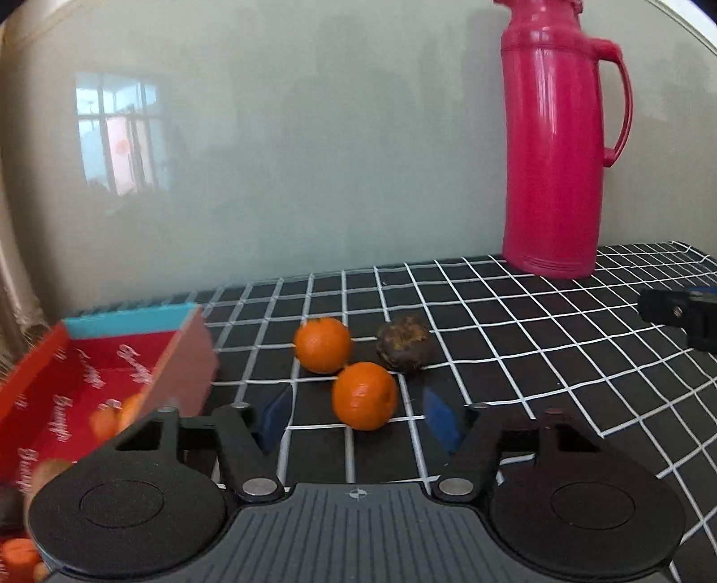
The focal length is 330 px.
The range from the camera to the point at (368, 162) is 39.3 cm.
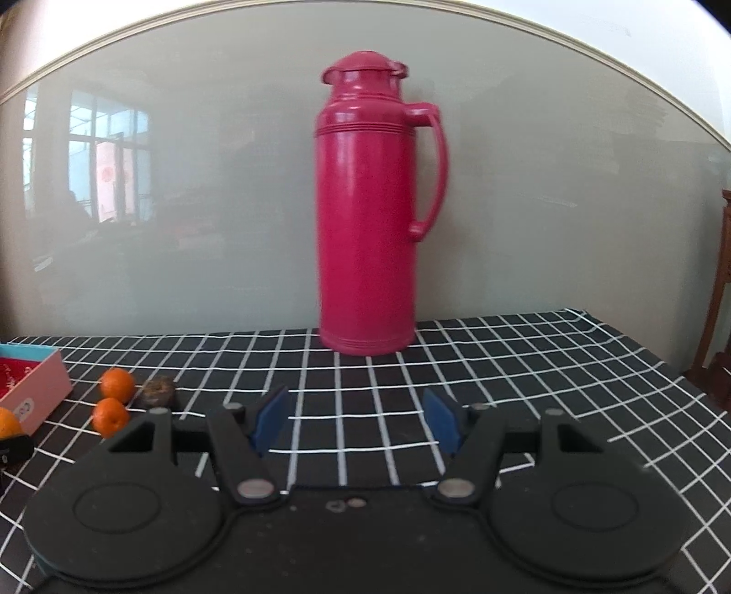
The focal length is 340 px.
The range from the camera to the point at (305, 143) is 45.1 cm.
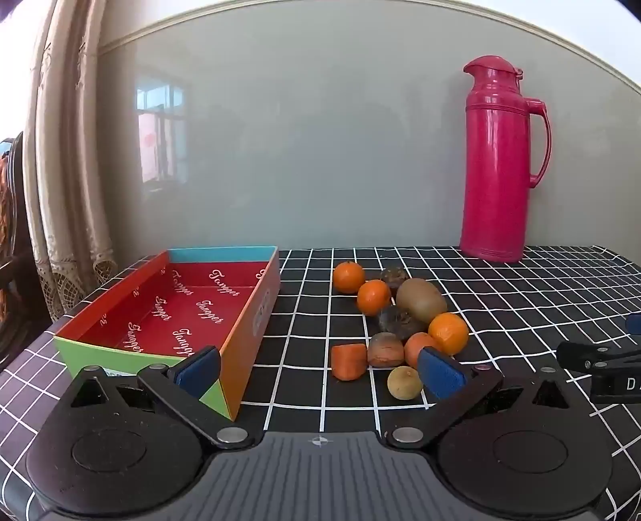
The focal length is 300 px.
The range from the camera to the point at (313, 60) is 46.8 cm.
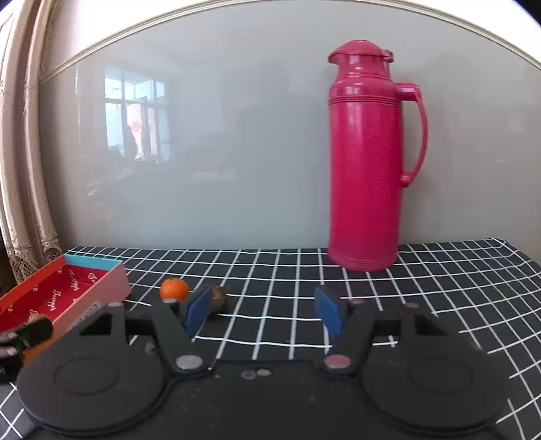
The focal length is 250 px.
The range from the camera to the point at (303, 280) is 39.5 cm.
